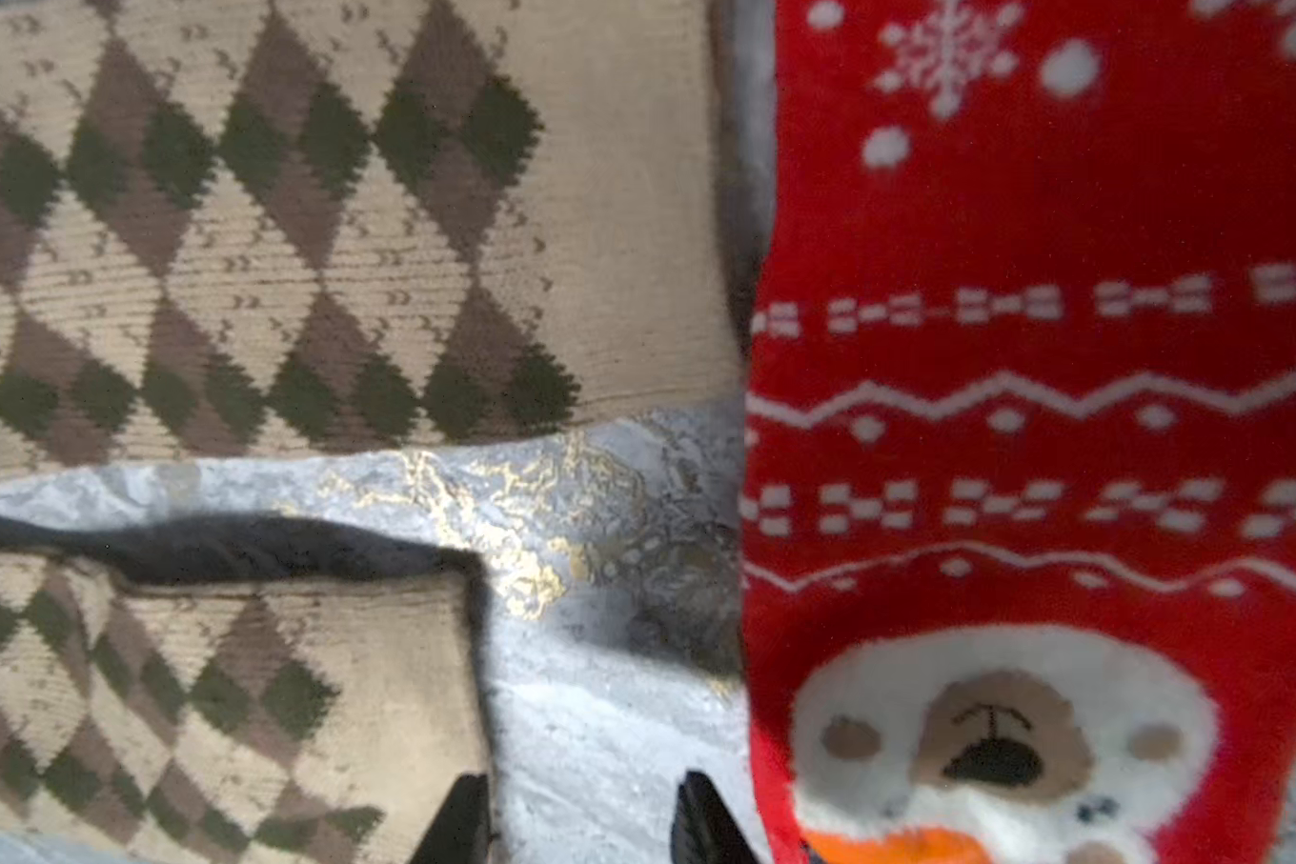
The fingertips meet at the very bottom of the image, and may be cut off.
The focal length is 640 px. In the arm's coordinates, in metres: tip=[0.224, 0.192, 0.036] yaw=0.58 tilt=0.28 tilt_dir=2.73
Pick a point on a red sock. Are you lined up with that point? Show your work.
Red sock: pixel (1085, 335)
Spot straight below the gripper: (619, 696)
Gap right in the picture ~ 0.063 m
Gap up in the picture ~ 0.067 m
Picture right, in the arm's axes = (cos(yaw), sin(yaw)) = (cos(0.58), sin(0.58)) = (0.836, 0.548)
Picture up, in the arm's axes = (-sin(yaw), cos(yaw)) = (-0.548, 0.836)
Move = gap right * picture right + gap up * picture up = 0.063 * (0.836, 0.548) + 0.067 * (-0.548, 0.836) = (0.016, 0.091) m
New position = tip + move = (0.224, 0.192) + (0.016, 0.091) = (0.240, 0.283) m
Length of the move = sqrt(0.016**2 + 0.091**2) = 0.092 m
Lined up (within 0.02 m)? 0.092 >= 0.02, so no
